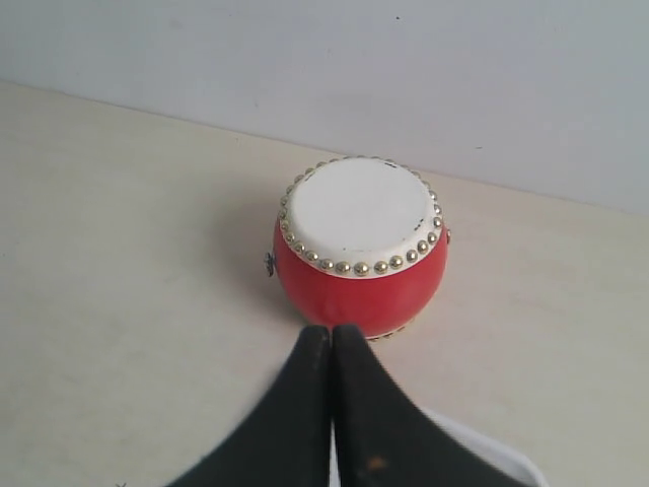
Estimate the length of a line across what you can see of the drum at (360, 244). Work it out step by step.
Physical size ≈ 12.9 cm
Edges: (275, 224), (444, 264)
Apparent size = √((444 - 275)² + (264 - 224)²) = 174 px
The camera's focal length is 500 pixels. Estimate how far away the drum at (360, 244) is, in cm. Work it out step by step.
Depth = focal length × physical size / apparent size = 500 × 12.9 / 174 = 37.1 cm
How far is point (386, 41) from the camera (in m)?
0.446
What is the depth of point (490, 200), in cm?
50.8
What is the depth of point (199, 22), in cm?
50.6
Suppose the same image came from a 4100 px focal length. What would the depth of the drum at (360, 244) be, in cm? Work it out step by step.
Depth = focal length × physical size / apparent size = 4100 × 12.9 / 174 = 304.0 cm
